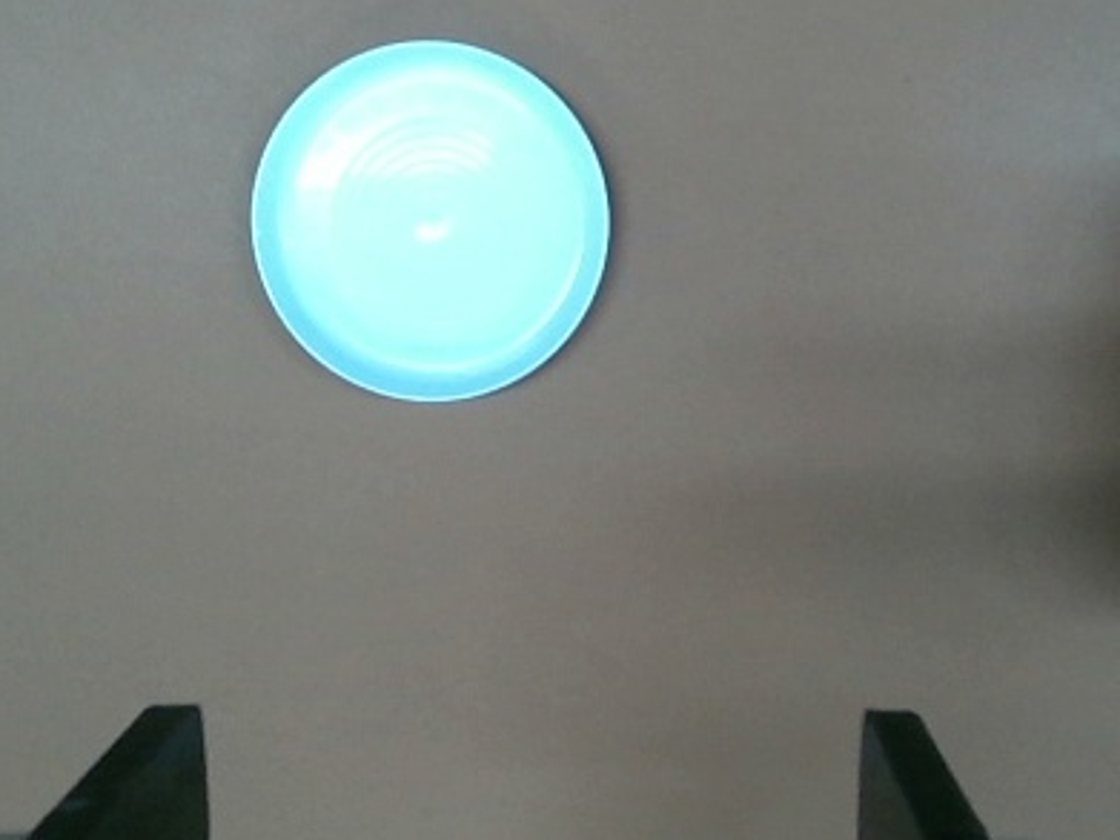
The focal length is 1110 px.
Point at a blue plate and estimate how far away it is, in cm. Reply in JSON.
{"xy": [431, 219], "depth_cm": 58.6}
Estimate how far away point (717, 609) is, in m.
0.613
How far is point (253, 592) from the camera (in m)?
0.616
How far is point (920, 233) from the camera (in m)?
0.589
